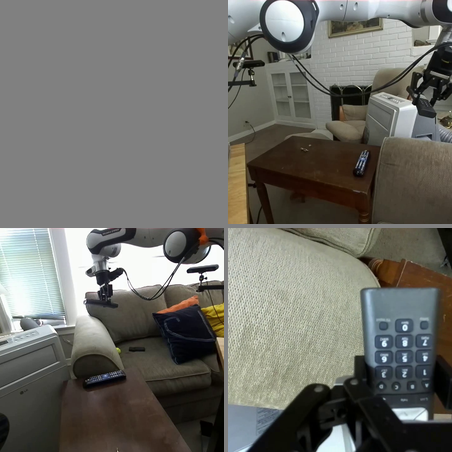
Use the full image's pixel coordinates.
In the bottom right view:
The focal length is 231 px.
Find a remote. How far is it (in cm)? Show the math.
Location: (401, 346)
Edge pixels: (364, 348), (435, 352)
Size in pixels = sqrt((435 - 364)^2 + (352 - 348)^2) = 71 px
Physical size ≈ 4.6 cm
Distance from the camera = focal length * physical size / size in pixels = 231 * 4.6 / 71 = 15.0 cm
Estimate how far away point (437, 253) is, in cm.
111.0
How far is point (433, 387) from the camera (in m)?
0.15
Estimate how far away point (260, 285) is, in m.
0.31
